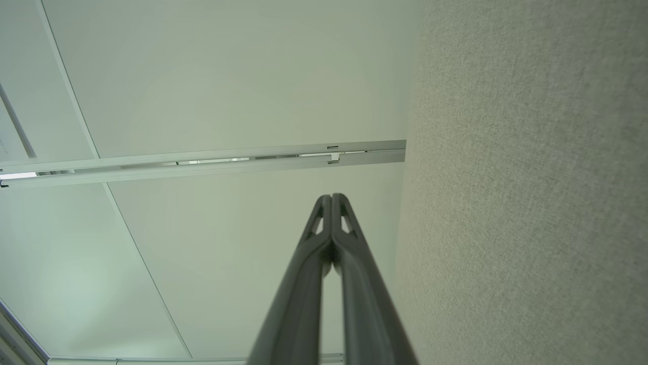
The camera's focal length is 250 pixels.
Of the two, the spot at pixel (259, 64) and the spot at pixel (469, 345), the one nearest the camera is the spot at pixel (469, 345).
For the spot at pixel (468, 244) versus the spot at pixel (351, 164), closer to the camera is the spot at pixel (468, 244).
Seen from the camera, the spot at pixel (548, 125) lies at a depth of 12.6 centimetres.
